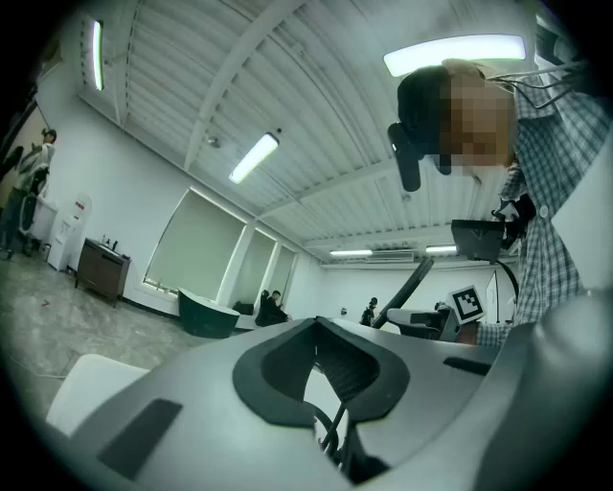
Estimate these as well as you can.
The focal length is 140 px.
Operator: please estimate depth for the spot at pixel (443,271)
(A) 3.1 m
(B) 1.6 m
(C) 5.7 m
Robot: (A) 3.1 m
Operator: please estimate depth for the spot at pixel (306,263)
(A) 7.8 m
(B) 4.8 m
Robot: (B) 4.8 m
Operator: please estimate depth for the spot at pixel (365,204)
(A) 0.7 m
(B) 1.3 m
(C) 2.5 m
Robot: (C) 2.5 m
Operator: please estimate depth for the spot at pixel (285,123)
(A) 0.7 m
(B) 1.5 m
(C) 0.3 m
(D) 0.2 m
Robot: (B) 1.5 m
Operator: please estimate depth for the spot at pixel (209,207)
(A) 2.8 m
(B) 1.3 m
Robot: (A) 2.8 m
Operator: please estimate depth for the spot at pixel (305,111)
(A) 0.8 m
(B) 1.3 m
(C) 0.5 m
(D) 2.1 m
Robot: (B) 1.3 m
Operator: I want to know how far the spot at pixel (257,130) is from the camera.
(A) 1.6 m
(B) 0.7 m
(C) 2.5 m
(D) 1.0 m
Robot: (A) 1.6 m
